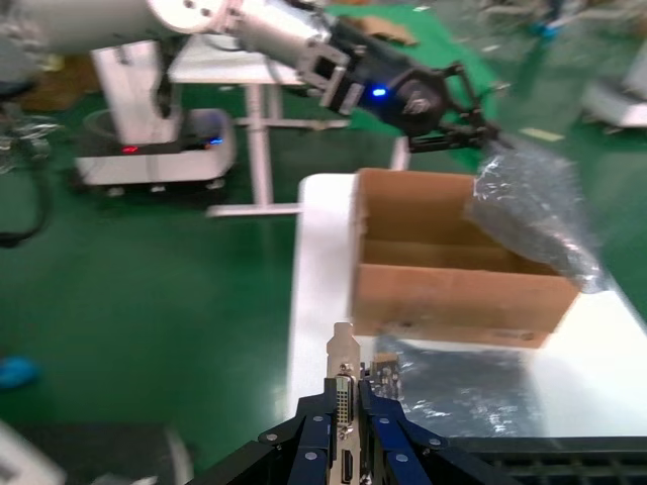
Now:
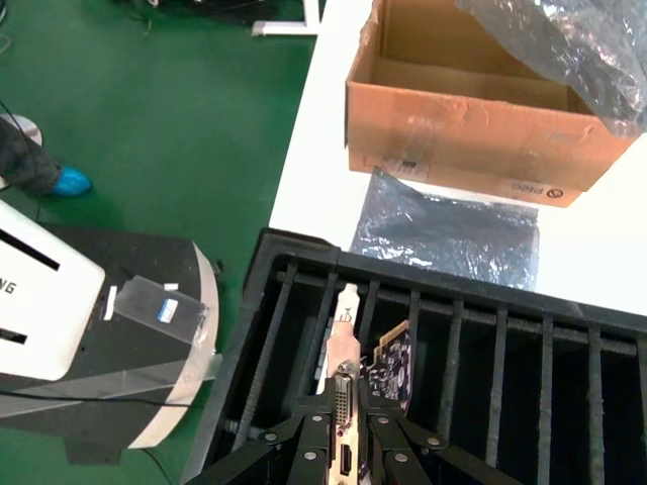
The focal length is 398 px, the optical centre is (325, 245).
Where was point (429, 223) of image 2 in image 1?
[435, 376]
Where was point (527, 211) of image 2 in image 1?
[510, 354]
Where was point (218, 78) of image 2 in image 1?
[176, 255]
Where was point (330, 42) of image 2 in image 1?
[310, 228]
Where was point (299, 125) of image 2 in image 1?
[299, 299]
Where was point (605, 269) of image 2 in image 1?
[588, 398]
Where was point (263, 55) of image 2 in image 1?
[218, 233]
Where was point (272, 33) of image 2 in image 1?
[226, 215]
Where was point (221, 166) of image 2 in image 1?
[183, 339]
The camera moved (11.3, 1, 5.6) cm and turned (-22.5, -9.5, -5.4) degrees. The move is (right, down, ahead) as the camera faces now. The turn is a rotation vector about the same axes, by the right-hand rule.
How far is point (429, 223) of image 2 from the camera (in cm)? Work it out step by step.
In image 1: (435, 376)
Lens distortion: small
Without the rotation = (435, 376) rotated by (22.5, 9.5, 5.4) degrees = (497, 231)
Parallax in x = 497 - 429 = 68 px
Pixels from centre = 497 - 325 = 172 px
Depth = (focal length * move right - pixels from centre * move ahead) / parallax = (398 * 11.3 - 172 * 5.6) / 68 = (4497.4 - 963.2) / 68 = 3534.2 / 68 = 52.0 cm
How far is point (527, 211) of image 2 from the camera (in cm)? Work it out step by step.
In image 1: (510, 354)
Lens distortion: small
Without the rotation = (510, 354) rotated by (22.5, 9.5, 5.4) degrees = (584, 218)
Parallax in x = 584 - 527 = 57 px
Pixels from centre = 584 - 325 = 259 px
Depth = (focal length * move right - pixels from centre * move ahead) / parallax = (398 * 11.3 - 259 * 5.6) / 57 = (4497.4 - 1450.4) / 57 = 3047 / 57 = 53.5 cm
